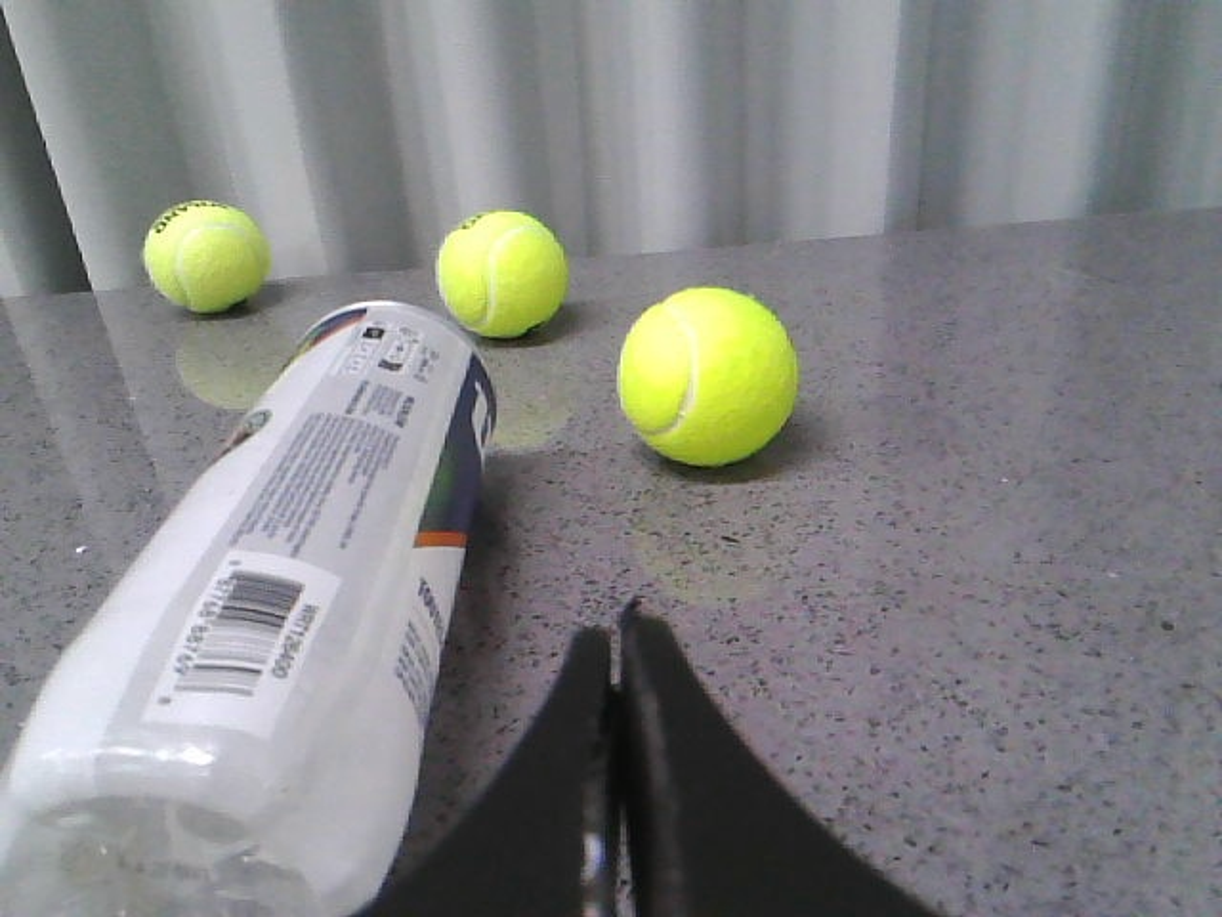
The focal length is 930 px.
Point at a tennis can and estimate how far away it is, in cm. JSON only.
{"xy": [306, 575], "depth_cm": 18.6}
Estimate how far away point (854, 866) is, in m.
0.067
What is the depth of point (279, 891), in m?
0.146
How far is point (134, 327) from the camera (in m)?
0.592
